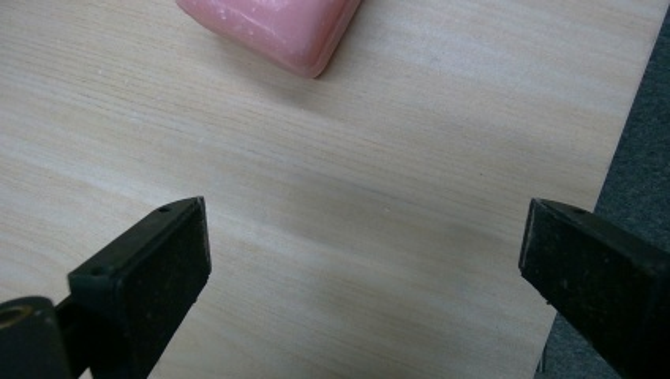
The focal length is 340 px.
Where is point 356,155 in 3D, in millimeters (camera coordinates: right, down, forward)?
(8, -13, 131)

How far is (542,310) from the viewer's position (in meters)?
0.12

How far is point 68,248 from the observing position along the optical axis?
0.488 ft

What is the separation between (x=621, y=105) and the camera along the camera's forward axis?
0.12 meters

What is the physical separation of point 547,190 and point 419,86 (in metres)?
0.06

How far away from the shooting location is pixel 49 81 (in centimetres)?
14.5

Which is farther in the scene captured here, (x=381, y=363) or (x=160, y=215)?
(x=381, y=363)

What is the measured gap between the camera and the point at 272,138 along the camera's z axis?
0.13 meters

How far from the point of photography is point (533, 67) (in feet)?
0.40

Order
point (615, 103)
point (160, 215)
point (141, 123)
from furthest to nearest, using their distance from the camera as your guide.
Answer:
point (141, 123)
point (615, 103)
point (160, 215)

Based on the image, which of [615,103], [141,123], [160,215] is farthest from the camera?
[141,123]

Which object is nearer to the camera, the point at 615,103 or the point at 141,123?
the point at 615,103

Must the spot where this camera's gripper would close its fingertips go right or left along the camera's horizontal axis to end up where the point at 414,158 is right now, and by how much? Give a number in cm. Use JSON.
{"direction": "right", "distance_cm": 2.1}

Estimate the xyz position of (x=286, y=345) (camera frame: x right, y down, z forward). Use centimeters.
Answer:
(-1.9, 6.3, 13.9)

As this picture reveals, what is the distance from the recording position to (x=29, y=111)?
147mm

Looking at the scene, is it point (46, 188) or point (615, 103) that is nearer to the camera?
point (615, 103)

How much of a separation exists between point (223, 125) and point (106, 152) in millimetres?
53

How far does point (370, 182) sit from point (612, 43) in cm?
9.6

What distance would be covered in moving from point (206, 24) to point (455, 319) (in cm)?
13.8

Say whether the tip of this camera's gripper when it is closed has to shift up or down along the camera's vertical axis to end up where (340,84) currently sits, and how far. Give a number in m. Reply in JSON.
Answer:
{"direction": "up", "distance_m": 0.046}

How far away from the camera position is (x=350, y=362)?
0.14 meters

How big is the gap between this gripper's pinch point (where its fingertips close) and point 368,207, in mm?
19

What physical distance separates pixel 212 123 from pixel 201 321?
82mm

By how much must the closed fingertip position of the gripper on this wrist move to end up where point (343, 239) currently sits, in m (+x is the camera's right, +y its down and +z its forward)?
(-0.005, 0.013, 0.021)

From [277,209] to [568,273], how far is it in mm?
96

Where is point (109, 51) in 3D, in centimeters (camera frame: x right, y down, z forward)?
(-9.3, -5.7, 14.1)

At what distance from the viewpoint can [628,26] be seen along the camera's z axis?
4.59 inches
